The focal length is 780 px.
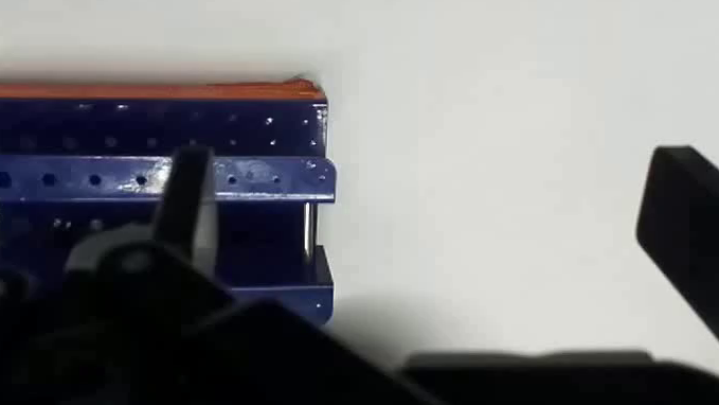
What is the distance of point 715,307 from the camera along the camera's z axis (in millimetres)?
144

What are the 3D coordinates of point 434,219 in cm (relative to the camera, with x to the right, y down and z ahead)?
(4.3, 1.0, 46.0)

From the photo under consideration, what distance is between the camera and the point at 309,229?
1.314 feet

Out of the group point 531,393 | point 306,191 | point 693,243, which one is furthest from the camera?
point 306,191

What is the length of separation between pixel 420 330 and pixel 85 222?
0.21 meters

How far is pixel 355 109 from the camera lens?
435mm

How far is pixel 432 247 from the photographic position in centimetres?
46.5

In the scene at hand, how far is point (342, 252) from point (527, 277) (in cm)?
11.2

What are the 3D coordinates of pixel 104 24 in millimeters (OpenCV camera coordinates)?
(-133, -92, 392)

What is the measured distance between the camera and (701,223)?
0.14 m

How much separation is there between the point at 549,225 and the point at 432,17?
0.14m

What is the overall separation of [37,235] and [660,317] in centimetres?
36.7

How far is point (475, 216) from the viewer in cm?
46.3

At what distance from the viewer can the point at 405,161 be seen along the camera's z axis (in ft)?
1.47

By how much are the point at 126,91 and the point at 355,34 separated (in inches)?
4.98

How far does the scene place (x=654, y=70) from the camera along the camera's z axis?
458 mm

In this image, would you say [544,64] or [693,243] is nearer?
[693,243]

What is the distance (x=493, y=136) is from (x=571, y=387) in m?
0.37

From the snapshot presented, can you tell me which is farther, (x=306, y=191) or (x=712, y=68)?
(x=712, y=68)

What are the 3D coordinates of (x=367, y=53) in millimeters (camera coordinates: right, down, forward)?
(4, -82, 425)

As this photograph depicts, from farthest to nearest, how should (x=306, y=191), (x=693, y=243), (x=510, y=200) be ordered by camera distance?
(x=510, y=200) → (x=306, y=191) → (x=693, y=243)

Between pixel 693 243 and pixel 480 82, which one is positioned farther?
pixel 480 82

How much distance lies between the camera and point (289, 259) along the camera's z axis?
402 mm
